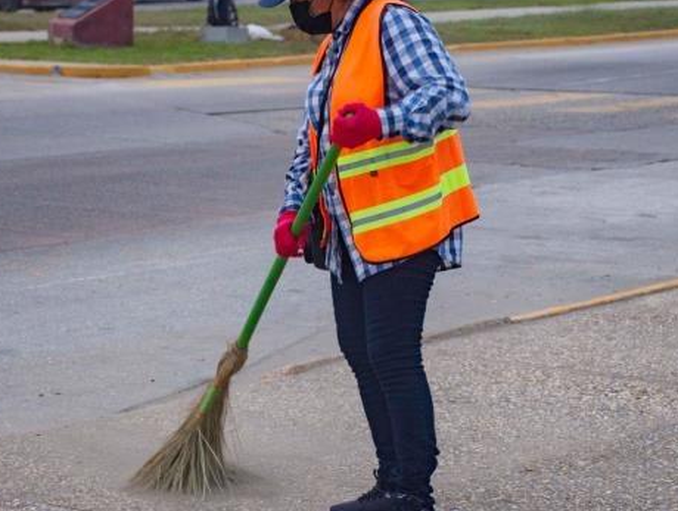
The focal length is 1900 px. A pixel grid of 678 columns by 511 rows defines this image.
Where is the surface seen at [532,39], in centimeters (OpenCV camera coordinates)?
(273, -306, 2692)

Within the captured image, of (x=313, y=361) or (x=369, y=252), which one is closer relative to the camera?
(x=369, y=252)

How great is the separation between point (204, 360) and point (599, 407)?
5.59 feet

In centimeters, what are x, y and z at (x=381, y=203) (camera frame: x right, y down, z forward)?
(11, -13, 497)

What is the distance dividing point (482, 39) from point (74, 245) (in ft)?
55.3

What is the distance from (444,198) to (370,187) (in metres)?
0.21

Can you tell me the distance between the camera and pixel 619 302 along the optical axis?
8554 mm

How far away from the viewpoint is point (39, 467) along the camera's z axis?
586cm

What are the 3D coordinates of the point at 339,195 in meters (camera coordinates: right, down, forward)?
(0.00, -0.16, 5.06)

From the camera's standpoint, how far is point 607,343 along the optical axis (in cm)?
769

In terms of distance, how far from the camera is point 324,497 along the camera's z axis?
18.4 ft

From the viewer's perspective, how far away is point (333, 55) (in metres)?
5.12

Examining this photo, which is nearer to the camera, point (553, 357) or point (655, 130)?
point (553, 357)

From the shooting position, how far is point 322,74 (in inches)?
203

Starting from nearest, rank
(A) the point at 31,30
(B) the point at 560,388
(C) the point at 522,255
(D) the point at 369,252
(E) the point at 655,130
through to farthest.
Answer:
(D) the point at 369,252 < (B) the point at 560,388 < (C) the point at 522,255 < (E) the point at 655,130 < (A) the point at 31,30

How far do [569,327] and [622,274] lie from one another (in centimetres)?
160

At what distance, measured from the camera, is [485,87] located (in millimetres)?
20493

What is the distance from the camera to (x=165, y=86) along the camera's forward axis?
20.1m

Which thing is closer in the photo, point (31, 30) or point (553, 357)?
point (553, 357)

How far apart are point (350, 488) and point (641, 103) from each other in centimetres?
1346

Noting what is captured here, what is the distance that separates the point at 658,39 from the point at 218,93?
10.9 meters

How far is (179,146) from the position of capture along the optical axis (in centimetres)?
1485

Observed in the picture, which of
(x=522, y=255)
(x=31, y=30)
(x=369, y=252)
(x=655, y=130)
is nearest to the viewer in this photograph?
(x=369, y=252)
